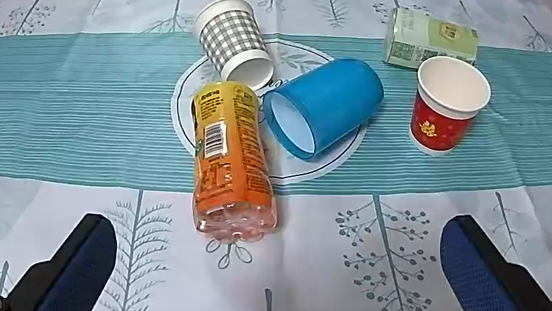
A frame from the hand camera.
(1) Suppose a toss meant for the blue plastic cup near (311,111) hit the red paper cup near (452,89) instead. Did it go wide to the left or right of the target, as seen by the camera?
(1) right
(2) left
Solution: (1) right
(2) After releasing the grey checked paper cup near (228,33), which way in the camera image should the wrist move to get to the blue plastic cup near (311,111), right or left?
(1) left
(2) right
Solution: (2) right
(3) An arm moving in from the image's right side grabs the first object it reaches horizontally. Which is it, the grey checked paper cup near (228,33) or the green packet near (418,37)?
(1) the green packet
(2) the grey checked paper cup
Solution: (1) the green packet
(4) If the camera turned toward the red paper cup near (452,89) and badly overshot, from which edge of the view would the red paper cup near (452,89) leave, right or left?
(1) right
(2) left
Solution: (2) left
